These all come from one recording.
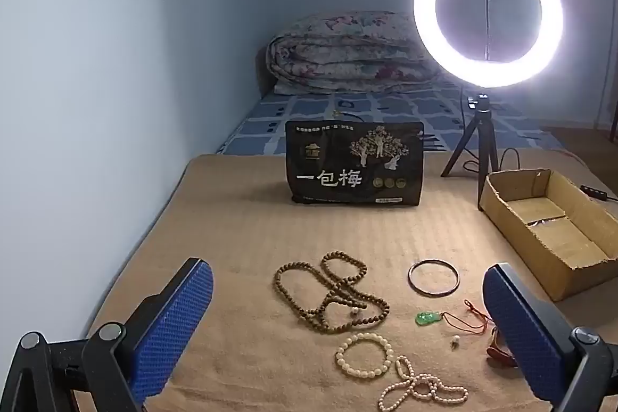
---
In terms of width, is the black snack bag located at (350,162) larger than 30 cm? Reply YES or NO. NO
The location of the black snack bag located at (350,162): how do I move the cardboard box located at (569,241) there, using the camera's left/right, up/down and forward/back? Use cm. left 36.3 cm, up 13.2 cm, forward 11.9 cm
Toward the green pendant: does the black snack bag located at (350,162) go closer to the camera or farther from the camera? closer
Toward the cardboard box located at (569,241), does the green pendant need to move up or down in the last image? up
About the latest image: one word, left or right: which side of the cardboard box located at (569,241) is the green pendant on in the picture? left
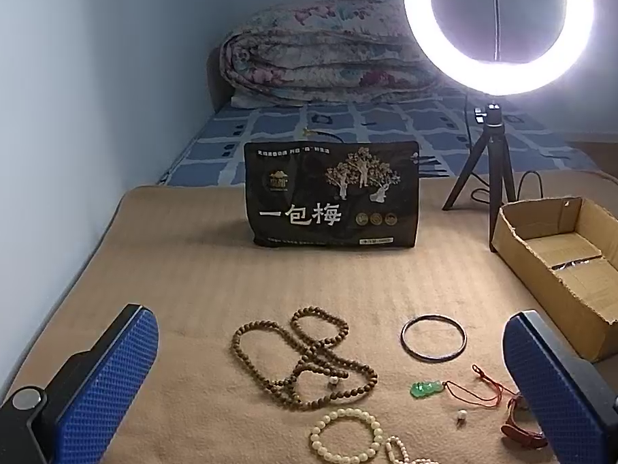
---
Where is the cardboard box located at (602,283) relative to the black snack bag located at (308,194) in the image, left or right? right
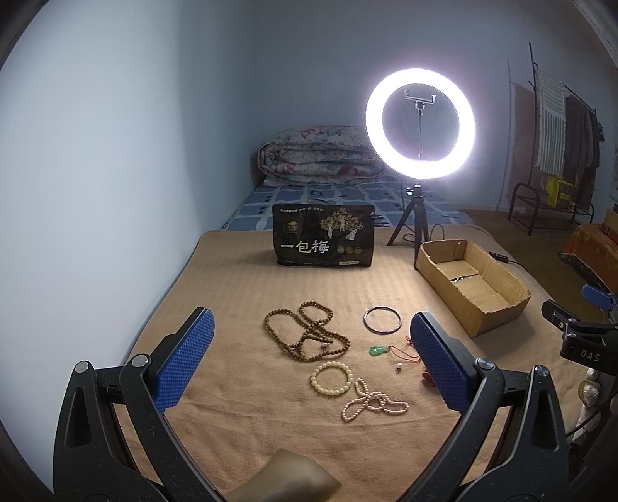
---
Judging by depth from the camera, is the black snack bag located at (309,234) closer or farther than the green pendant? farther
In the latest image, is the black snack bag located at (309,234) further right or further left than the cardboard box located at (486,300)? left
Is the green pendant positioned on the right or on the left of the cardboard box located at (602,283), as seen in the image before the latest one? left
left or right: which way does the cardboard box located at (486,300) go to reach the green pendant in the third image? left
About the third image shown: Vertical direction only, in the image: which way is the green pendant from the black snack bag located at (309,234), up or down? down
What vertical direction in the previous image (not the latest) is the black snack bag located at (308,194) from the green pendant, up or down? up
